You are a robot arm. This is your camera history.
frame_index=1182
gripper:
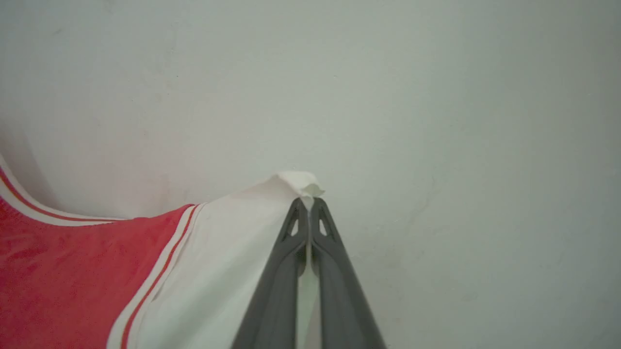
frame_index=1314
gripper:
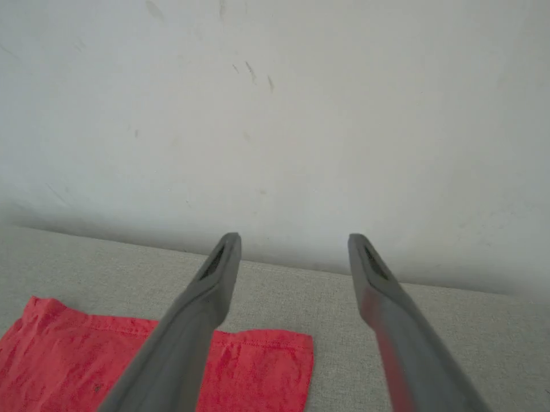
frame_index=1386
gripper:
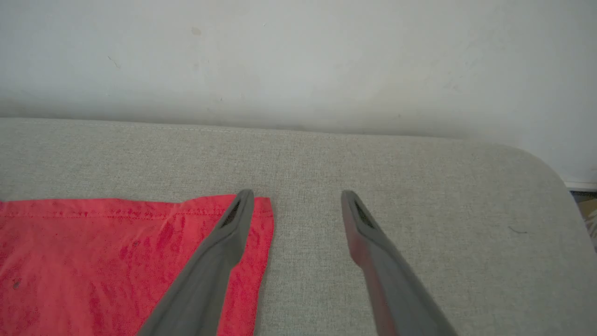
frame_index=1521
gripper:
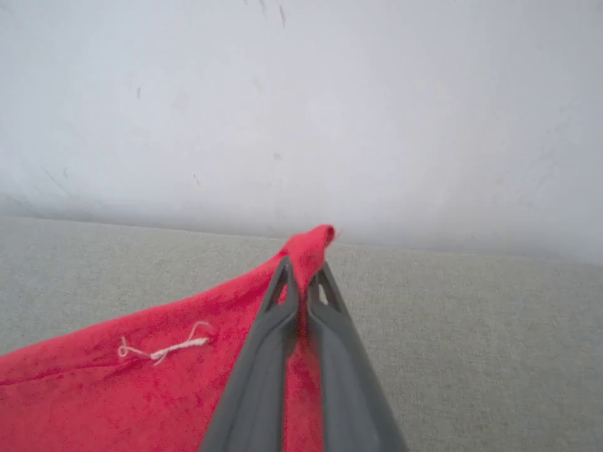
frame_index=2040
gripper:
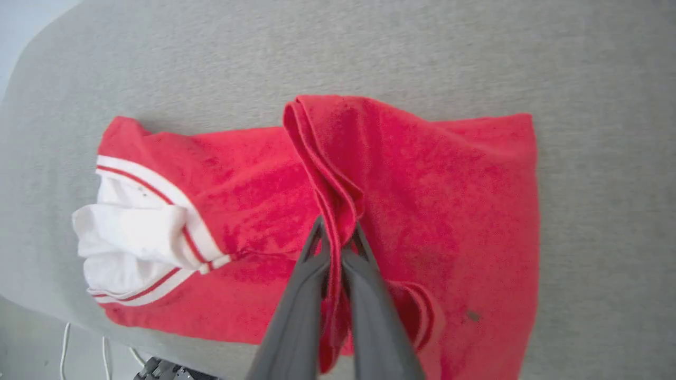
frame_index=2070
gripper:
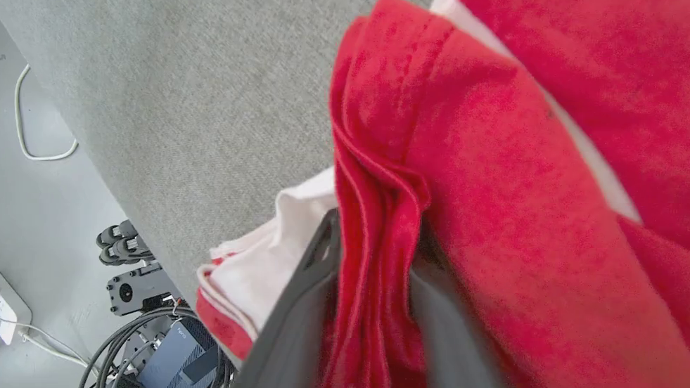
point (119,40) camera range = 15.5 cm
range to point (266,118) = 12.4 cm
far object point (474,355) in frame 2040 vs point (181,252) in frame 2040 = Point (181,252) in frame 2040
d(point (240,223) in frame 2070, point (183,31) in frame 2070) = 7.8 cm
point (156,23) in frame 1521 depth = 29.6 cm
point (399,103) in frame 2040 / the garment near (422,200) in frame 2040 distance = 6.1 cm
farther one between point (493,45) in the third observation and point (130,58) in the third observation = Point (130,58) in the third observation
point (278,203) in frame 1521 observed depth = 45.8 cm
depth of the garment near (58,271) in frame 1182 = 22.7 cm
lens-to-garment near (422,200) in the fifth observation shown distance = 13.9 cm
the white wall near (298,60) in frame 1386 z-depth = 27.3 cm
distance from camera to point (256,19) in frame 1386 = 22.8 cm
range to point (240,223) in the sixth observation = 13.9 cm
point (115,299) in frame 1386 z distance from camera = 17.1 cm
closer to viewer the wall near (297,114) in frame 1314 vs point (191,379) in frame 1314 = Point (191,379) in frame 1314
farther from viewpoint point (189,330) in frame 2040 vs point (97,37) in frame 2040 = Point (97,37) in frame 2040
